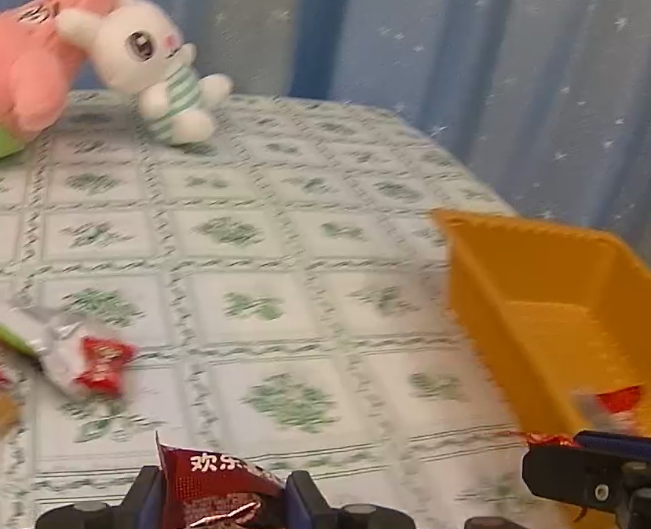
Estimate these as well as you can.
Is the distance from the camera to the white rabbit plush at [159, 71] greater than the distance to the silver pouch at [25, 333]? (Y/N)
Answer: Y
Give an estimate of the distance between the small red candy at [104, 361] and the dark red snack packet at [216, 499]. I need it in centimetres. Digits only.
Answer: 18.0
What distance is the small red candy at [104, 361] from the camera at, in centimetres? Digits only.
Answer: 29.0
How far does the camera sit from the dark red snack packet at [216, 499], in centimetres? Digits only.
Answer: 13.4
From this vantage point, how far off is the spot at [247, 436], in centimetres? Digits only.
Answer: 29.7
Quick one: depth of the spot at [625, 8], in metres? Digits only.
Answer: 0.805
